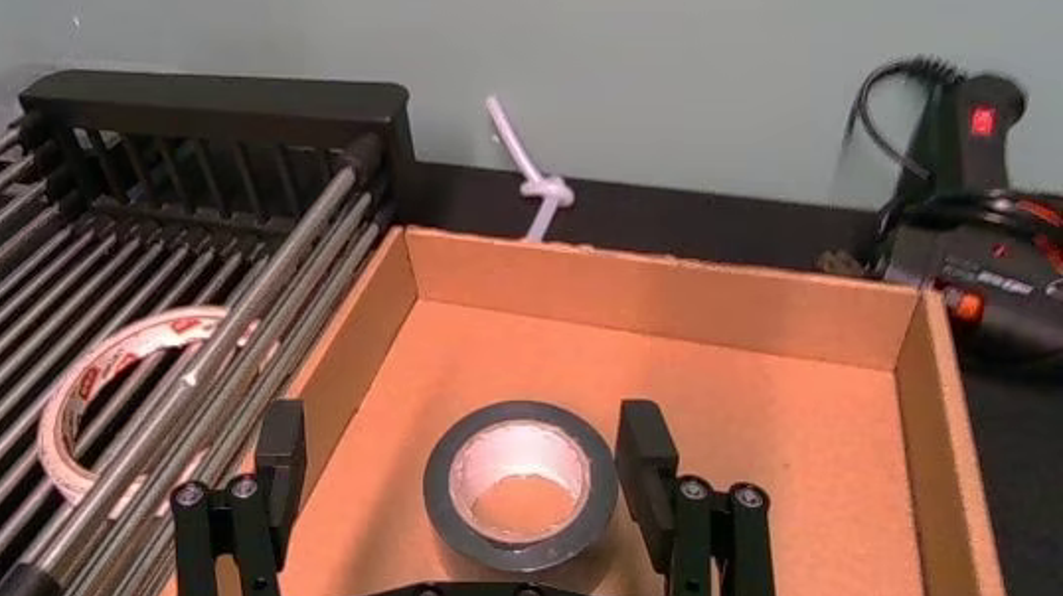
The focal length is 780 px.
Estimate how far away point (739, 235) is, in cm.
35.3
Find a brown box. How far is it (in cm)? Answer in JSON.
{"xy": [811, 387], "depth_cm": 27.8}
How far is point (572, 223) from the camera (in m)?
0.378
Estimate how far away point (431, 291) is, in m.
0.344
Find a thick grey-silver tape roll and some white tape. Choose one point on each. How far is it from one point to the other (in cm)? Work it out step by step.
Thick grey-silver tape roll: at (520, 441), depth ≈ 25.8 cm
White tape: at (182, 326), depth ≈ 32.5 cm
Offset across the image ≈ 13.7 cm
Depth offset = 32.5 - 25.8 = 6.7 cm
Straight-line distance = √(offset across the image² + depth offset²) = √(13.7² + 6.7²) = 15.3 cm
